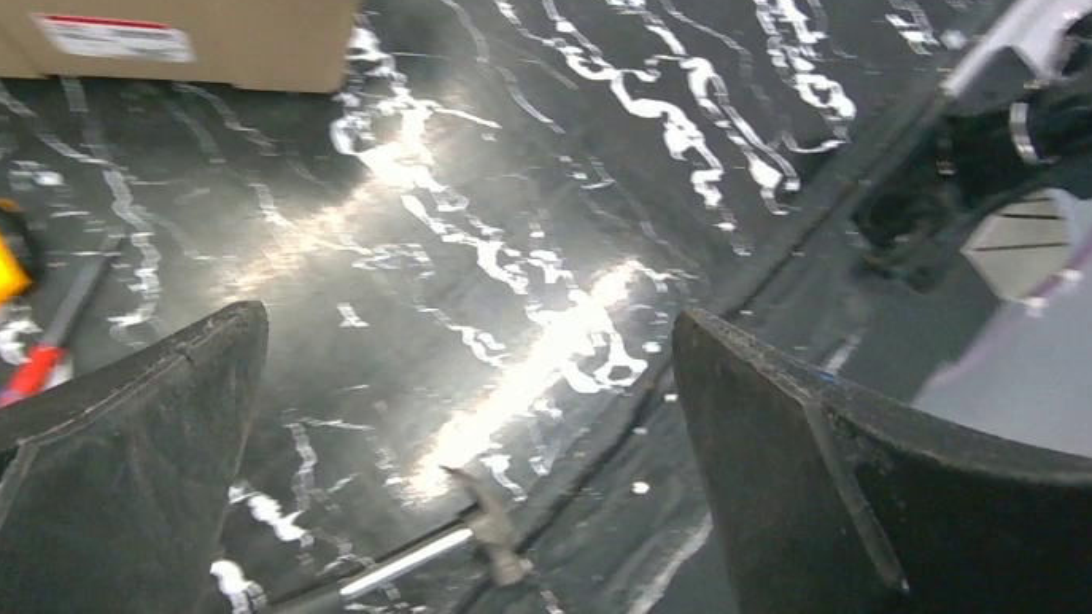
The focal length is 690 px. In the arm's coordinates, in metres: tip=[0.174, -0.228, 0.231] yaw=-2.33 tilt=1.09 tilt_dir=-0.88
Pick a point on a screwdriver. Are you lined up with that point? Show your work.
Screwdriver: at (46, 352)
Going straight down, the gripper lands at: (375, 354)
Error right in the image ≈ -0.151 m
Error up in the image ≈ -0.001 m
Image right, in the arm's axes = (cos(yaw), sin(yaw)) = (cos(-2.33), sin(-2.33)) = (-0.688, -0.725)
Image up, in the arm's axes = (-sin(yaw), cos(yaw)) = (0.725, -0.688)
Move = error right × image right + error up × image up = -0.151 × (-0.688, -0.725) + (-0.001) × (0.725, -0.688) = (0.103, 0.110) m
Target = tip + move = (0.174, -0.228) + (0.103, 0.110) = (0.277, -0.118) m
Distance to move = √(0.103² + 0.110²) = 0.151 m
Lined up (within 0.02 m)? 0.151 ≥ 0.02, so no
